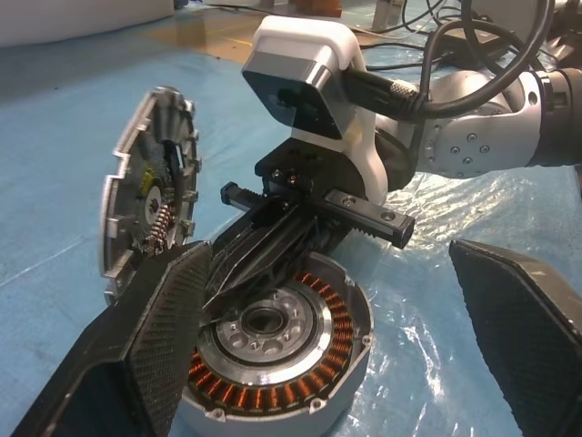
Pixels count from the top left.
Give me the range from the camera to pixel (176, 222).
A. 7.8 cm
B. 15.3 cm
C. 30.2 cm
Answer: B
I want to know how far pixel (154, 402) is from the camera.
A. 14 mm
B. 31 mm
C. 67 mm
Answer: C
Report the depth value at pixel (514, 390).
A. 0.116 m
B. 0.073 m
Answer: B
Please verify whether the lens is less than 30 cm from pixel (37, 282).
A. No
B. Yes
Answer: B
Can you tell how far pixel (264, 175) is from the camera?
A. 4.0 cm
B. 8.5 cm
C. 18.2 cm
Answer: C
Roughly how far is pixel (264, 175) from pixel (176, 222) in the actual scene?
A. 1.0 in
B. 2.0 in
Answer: B
